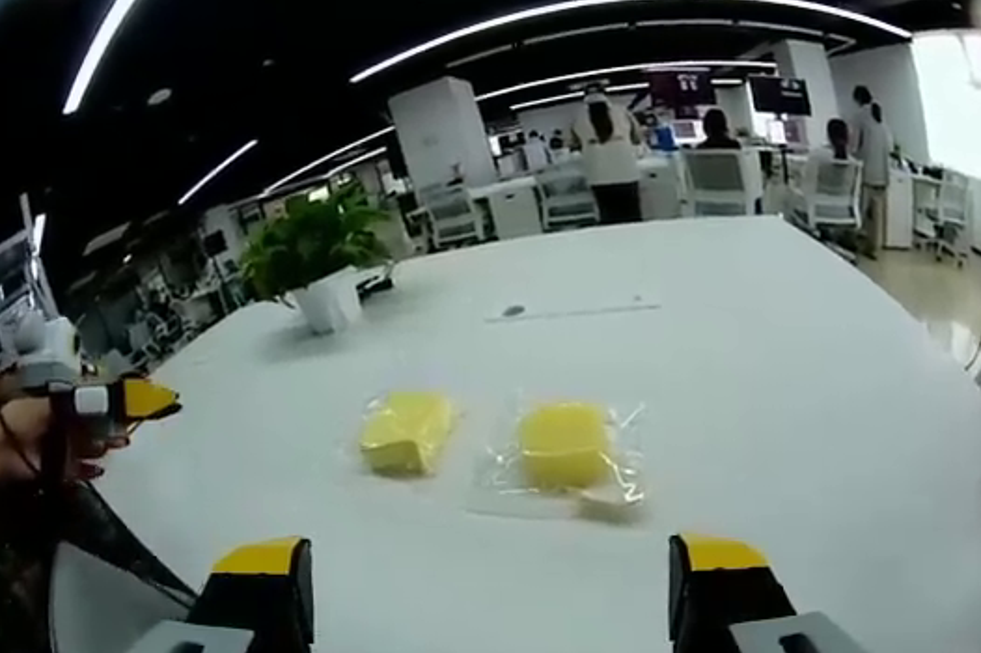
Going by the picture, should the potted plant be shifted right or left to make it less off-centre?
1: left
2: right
2
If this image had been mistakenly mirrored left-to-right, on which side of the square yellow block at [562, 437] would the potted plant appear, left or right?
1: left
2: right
2
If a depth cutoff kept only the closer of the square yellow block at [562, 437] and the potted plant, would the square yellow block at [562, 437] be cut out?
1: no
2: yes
1
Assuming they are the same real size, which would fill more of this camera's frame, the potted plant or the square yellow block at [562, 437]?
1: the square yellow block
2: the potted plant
1
